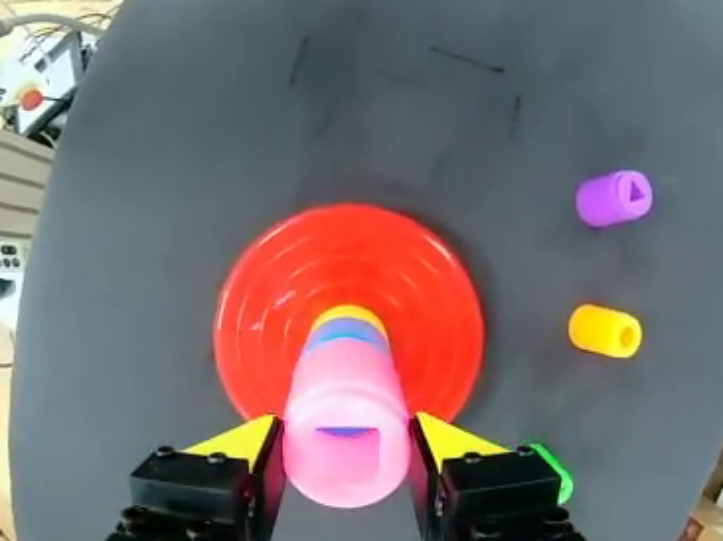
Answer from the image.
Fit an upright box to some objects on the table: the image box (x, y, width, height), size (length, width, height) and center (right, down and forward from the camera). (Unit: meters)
1. purple plastic cup: [575, 170, 79, 57], [0.037, 0.034, 0.047], [0.172, -0.048, 0.246] m

